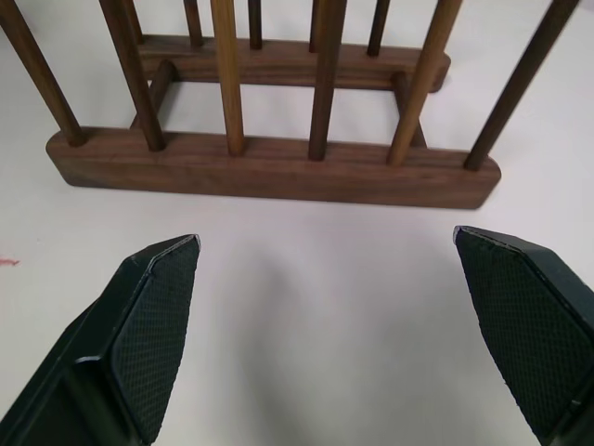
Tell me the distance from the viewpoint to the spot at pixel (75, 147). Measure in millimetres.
169 millimetres.
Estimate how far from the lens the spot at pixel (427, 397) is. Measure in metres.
0.120 metres.
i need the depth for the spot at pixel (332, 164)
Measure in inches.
6.8 inches.
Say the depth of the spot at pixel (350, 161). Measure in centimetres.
17.2 centimetres.
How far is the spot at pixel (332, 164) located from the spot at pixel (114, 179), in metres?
0.105 metres.
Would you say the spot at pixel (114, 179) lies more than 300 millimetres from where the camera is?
No.
